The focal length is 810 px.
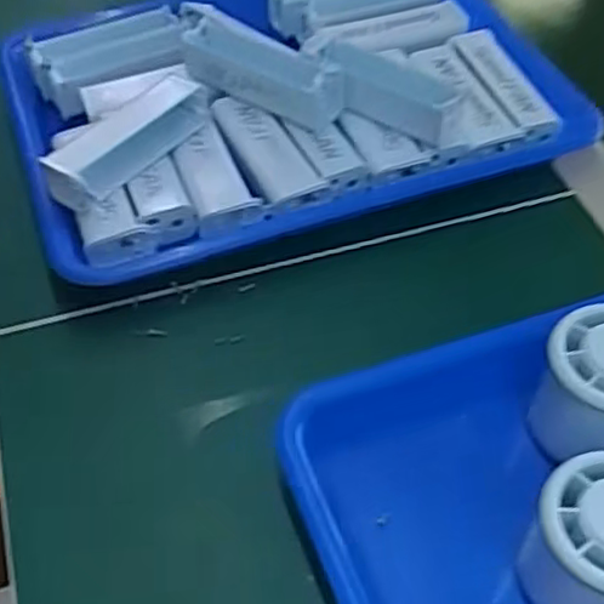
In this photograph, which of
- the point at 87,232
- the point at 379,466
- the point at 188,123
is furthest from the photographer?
the point at 188,123

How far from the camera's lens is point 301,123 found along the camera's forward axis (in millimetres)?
494

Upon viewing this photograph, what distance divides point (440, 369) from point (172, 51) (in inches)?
11.40

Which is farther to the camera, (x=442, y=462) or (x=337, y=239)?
(x=337, y=239)

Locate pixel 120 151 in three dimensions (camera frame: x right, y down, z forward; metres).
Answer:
(-0.102, -0.084, 0.460)

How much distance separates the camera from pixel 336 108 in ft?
1.619

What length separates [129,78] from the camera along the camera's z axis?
1.757 feet

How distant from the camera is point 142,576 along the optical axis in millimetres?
370

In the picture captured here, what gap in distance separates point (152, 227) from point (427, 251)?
16.3 centimetres

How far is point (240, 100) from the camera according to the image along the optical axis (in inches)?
20.15

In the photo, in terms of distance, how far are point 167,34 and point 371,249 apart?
215 millimetres

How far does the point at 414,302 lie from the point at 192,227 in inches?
5.48

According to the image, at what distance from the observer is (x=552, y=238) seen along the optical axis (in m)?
0.501

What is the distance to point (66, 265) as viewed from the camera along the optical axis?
17.13 inches

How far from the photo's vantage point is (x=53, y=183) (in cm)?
44.7

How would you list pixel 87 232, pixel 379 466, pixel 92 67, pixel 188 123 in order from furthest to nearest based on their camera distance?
1. pixel 92 67
2. pixel 188 123
3. pixel 87 232
4. pixel 379 466

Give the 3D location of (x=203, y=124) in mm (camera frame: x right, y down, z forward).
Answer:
(-60, -107, 496)

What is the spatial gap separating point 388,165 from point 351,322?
0.095 metres

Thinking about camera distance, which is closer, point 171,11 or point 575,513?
point 575,513

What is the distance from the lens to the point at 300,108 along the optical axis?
489 millimetres

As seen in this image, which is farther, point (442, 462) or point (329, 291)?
point (329, 291)

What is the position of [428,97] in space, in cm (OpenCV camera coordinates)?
(7.4, -11.9, 47.9)

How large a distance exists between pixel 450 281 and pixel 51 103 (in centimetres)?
29.1
